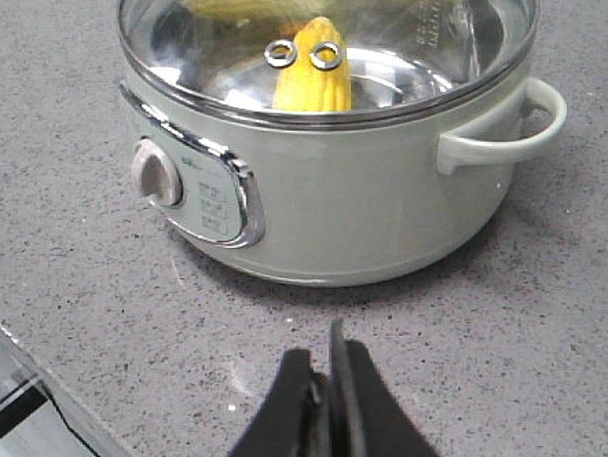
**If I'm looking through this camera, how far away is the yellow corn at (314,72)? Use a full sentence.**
From the lens, the yellow corn at (314,72) is about 34.6 cm away.

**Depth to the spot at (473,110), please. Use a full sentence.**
The distance from the camera to the spot at (473,110) comes out to 32.8 cm.

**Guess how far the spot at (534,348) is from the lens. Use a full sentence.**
From where the picture was taken, the spot at (534,348) is about 38.2 cm away.

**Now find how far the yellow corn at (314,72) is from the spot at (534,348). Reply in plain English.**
Straight-line distance, the spot at (534,348) to the yellow corn at (314,72): 19.7 cm.

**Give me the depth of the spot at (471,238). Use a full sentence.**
The spot at (471,238) is at a depth of 44.4 cm.

